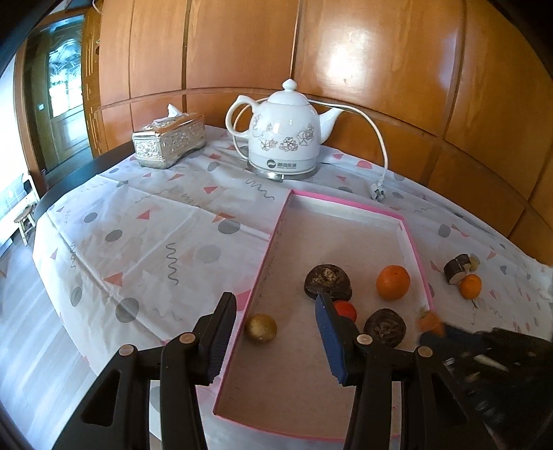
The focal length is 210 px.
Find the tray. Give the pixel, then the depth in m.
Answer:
(346, 203), 0.304 m

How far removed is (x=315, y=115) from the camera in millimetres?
349

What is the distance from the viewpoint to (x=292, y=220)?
0.982 ft

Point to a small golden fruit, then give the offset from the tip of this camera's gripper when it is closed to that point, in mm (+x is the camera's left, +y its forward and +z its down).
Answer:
[261,328], offset (10, 26, 33)

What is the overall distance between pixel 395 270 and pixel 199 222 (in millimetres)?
257

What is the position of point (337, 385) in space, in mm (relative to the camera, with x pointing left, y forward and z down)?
(-53, 143, 122)

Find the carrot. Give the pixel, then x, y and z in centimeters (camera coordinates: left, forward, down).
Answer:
(430, 324), at (-13.1, 13.2, 7.0)

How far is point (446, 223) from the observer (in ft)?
1.183

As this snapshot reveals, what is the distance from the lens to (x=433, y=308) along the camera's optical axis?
0.169 metres

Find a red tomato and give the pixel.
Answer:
[346,311]

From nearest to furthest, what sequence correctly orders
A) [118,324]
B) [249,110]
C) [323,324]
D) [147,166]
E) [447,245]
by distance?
[323,324]
[118,324]
[447,245]
[147,166]
[249,110]

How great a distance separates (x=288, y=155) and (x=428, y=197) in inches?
14.37

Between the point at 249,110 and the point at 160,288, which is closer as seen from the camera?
the point at 160,288

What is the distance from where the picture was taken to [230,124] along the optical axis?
0.388 m

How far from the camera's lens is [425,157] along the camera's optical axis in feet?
1.286

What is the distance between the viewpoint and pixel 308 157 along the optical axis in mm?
382

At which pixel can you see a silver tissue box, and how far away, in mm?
(169,140), 397 mm

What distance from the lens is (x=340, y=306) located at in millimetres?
176

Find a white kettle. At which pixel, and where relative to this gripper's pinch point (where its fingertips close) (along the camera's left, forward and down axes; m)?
(285, 140), offset (-0.020, 0.216, -0.212)

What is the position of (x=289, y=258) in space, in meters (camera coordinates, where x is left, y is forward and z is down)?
(-0.017, 0.246, 0.021)

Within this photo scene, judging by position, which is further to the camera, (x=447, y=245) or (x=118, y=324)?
(x=447, y=245)

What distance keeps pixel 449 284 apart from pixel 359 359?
294 millimetres

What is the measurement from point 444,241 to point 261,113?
42.8cm
